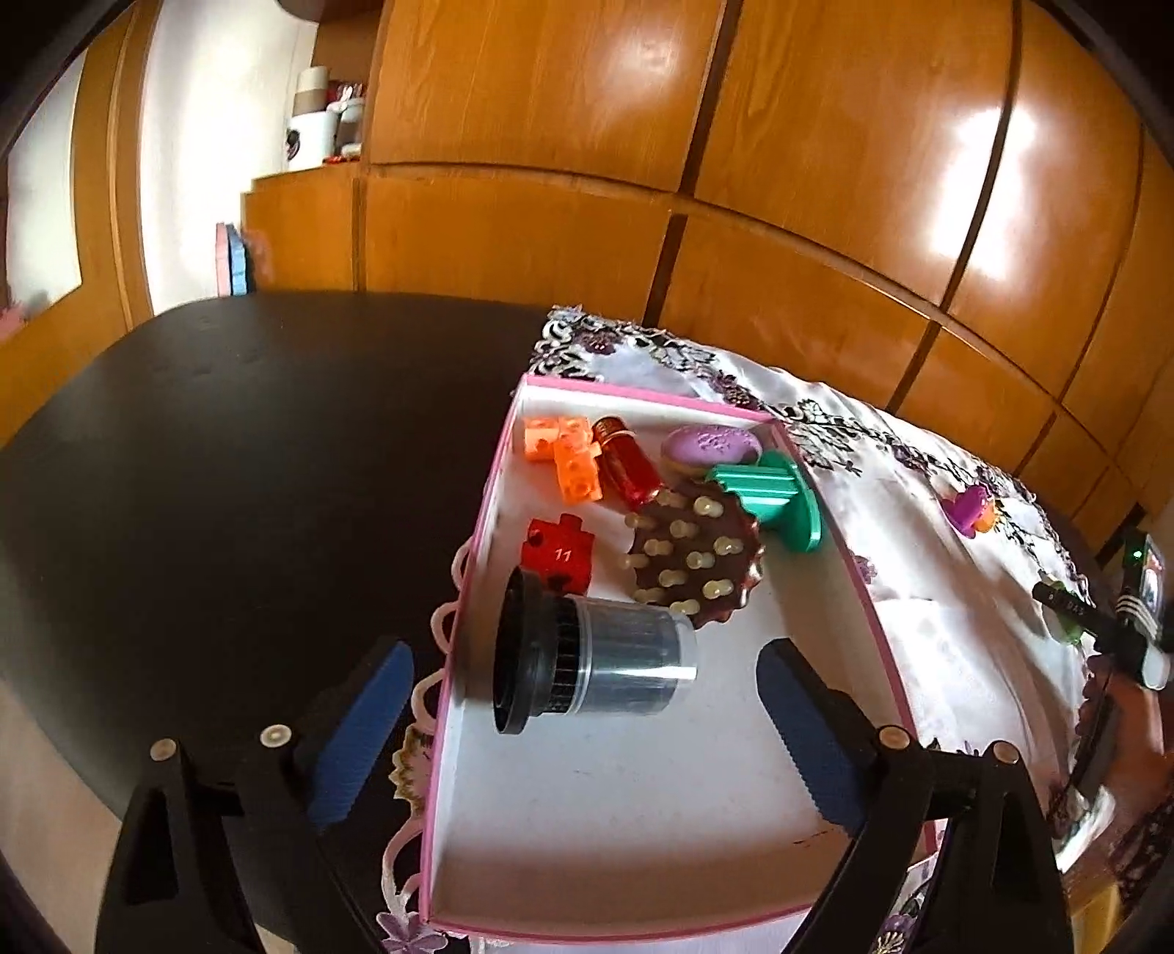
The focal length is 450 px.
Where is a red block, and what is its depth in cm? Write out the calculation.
Location: (556, 551)
Edge pixels: (522, 549), (590, 555)
Span in pixels = sqrt((590 - 522)^2 + (555 - 549)^2) = 68 px
Physical span: about 3.1 cm
Distance = focal length * physical span / span in pixels = 450 * 3.1 / 68 = 20.5 cm
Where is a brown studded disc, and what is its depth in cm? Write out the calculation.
Location: (695, 555)
Edge pixels: (677, 486), (711, 621)
Span in pixels = sqrt((711 - 677)^2 + (621 - 486)^2) = 139 px
Physical span: about 5.9 cm
Distance = focal length * physical span / span in pixels = 450 * 5.9 / 139 = 19.1 cm
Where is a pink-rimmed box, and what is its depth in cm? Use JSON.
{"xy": [679, 823], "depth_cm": 13.5}
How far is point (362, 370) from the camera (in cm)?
32.7
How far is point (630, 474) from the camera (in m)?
0.244
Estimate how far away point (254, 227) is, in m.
0.428
